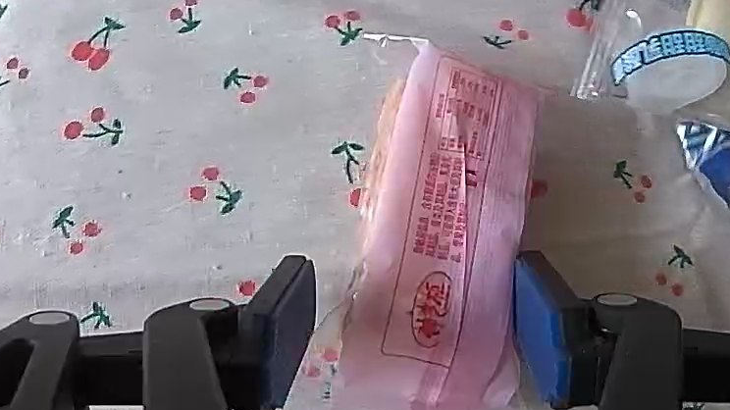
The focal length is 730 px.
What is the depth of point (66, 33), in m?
0.201
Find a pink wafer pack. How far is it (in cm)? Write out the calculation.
Location: (451, 220)
Opposite edges: (365, 230), (516, 255)
Span in pixels = √((516 − 365)² + (255 − 230)²) = 153 px
Physical span ≈ 3.1 cm
Distance = focal length × physical span / span in pixels = 730 × 3.1 / 153 = 14.8 cm
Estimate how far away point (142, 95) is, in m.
0.194
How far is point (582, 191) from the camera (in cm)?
19.2
